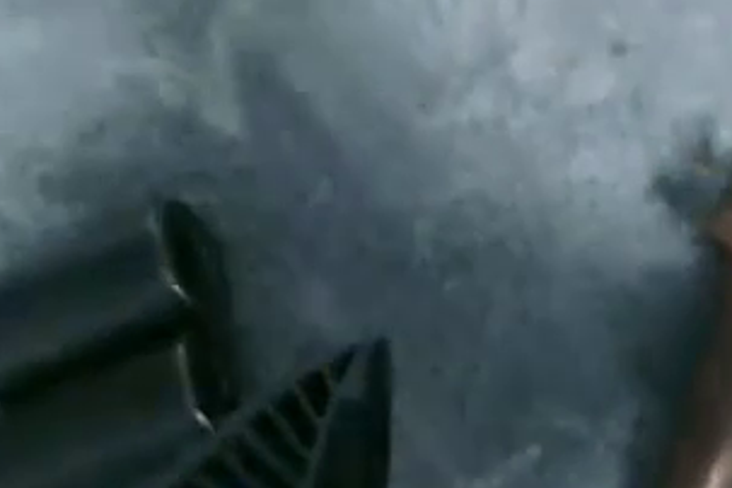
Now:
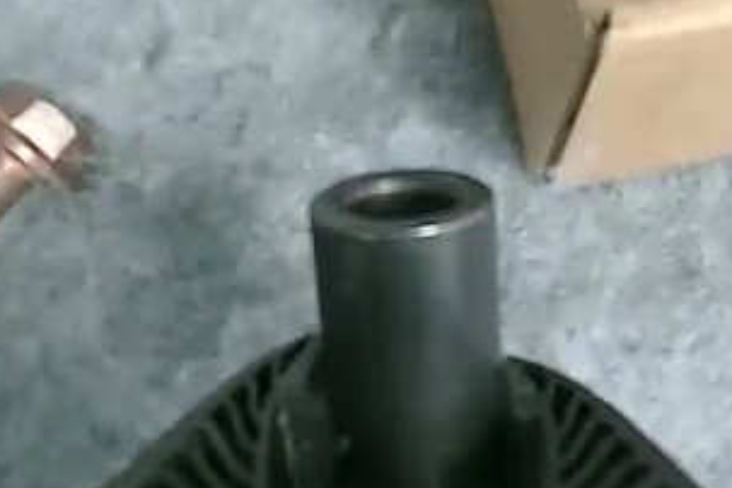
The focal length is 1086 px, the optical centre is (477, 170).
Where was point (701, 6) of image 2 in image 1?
out of view
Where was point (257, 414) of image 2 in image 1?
on the gripper
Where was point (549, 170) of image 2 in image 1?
out of view
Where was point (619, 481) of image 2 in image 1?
on the gripper
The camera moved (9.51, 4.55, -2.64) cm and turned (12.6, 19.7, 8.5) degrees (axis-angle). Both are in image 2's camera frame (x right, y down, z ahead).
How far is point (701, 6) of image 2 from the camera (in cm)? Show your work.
Same point in image 1: out of view, so can't triangulate
Depth ≈ 13.0 cm
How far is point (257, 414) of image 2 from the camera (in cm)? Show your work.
Same point in image 1: it moves with the camera, so can't triangulate
Depth ≈ 10.8 cm
